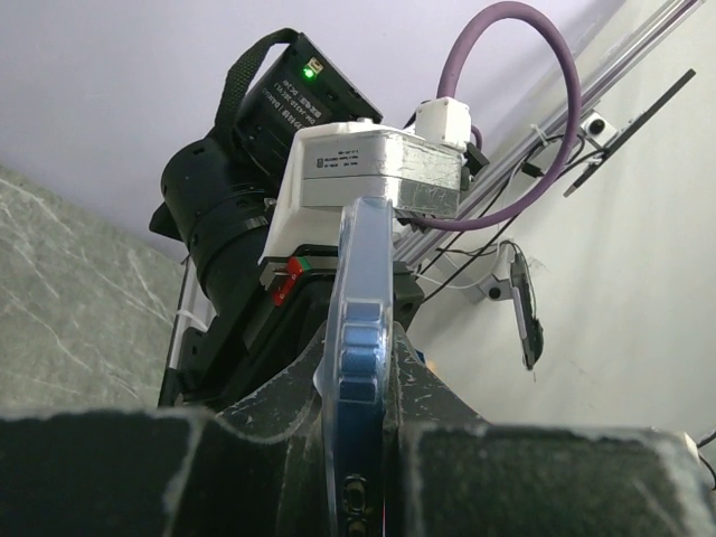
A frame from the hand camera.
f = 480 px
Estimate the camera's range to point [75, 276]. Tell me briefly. The depth of point [75, 276] is 61.4 cm.
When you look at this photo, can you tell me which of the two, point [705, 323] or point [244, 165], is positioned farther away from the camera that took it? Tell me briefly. From the camera's viewpoint, the farther of point [705, 323] and point [244, 165] is point [705, 323].
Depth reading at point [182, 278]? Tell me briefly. Relative to the camera, point [182, 278] sits at a depth of 77.1 cm.
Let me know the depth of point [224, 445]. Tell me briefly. The distance from the camera to point [224, 445] is 3.4 cm.
